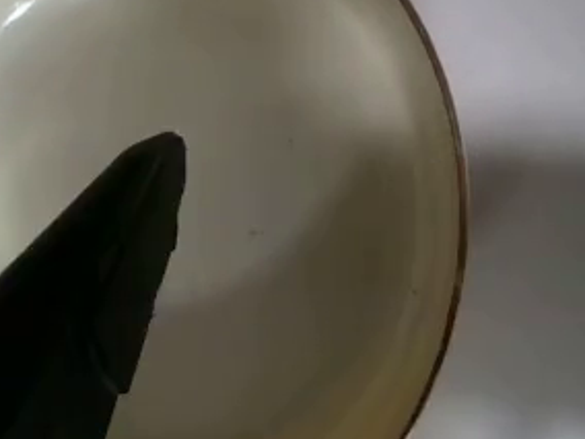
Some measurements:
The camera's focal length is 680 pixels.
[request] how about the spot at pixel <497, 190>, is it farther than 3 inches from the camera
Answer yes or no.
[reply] Yes
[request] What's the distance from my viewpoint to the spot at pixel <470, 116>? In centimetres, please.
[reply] 15.5 centimetres
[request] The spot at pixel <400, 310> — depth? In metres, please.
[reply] 0.155 metres
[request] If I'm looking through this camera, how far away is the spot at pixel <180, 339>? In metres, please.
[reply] 0.177 metres
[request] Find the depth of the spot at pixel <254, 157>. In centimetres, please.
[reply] 17.0 centimetres
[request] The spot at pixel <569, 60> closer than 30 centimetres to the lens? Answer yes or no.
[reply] Yes
